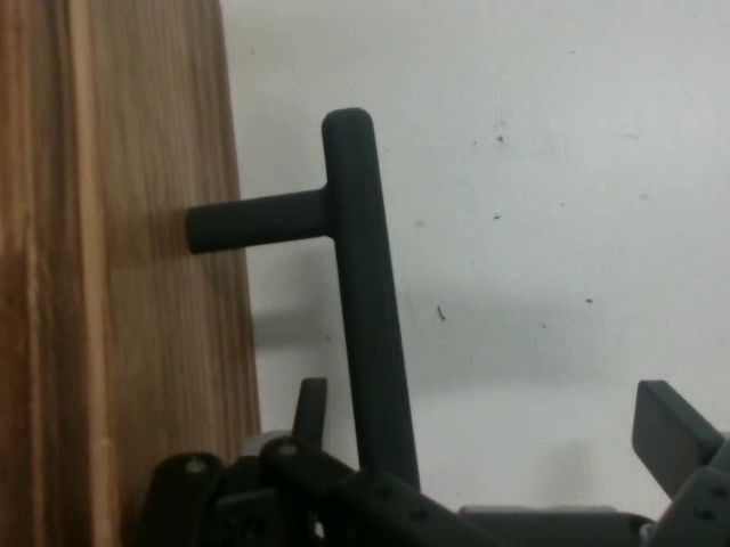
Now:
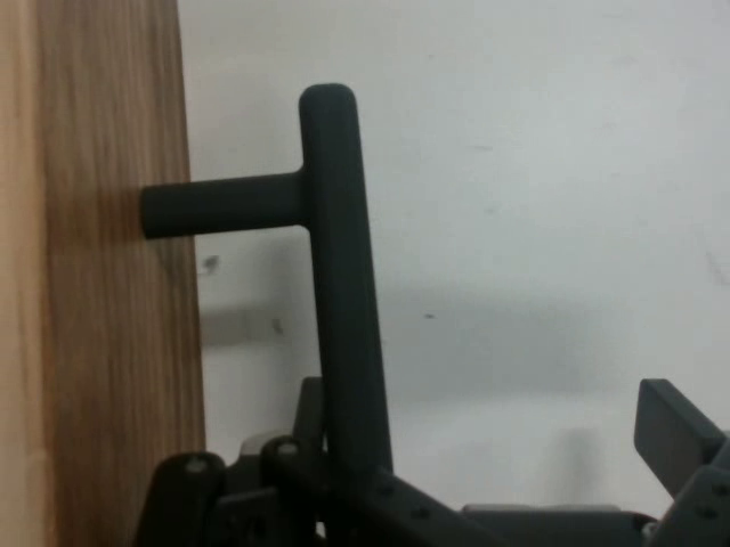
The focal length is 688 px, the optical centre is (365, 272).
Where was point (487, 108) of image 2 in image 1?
[635, 98]
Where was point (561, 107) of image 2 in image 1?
[710, 93]
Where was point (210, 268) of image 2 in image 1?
hidden
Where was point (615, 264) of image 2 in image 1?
out of view
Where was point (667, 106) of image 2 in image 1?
out of view
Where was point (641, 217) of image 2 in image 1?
out of view
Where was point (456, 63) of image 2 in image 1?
[602, 55]
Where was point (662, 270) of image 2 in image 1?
out of view
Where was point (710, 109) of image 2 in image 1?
out of view
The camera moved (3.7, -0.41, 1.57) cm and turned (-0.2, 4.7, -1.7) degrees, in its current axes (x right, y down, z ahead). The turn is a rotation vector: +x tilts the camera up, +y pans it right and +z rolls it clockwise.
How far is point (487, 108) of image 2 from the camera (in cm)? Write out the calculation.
Match in image 1: (635, 98)
Lens distortion: small
With the camera's turn undone = (635, 98) rotated by (0.2, -4.7, 1.7) degrees = (577, 107)
Shift in x = 577 − 487 = 90 px
Pixels from centre = 577 − 365 = 212 px
Depth = (focal length × move right − pixels from centre × move ahead) / shift = (688 × 3.7 − 212 × 1.57) / 90 = (2545.6 − 332.84) / 90 = 2212.76 / 90 = 24.6 cm
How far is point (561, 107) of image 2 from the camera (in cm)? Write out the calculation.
Match in image 1: (710, 93)
Lens distortion: small
With the camera's turn undone = (710, 93) rotated by (0.2, -4.7, 1.7) degrees = (647, 106)
Shift in x = 647 − 561 = 86 px
Pixels from centre = 647 − 365 = 282 px
Depth = (focal length × move right − pixels from centre × move ahead) / shift = (688 × 3.7 − 282 × 1.57) / 86 = (2545.6 − 442.74) / 86 = 2102.86 / 86 = 24.5 cm
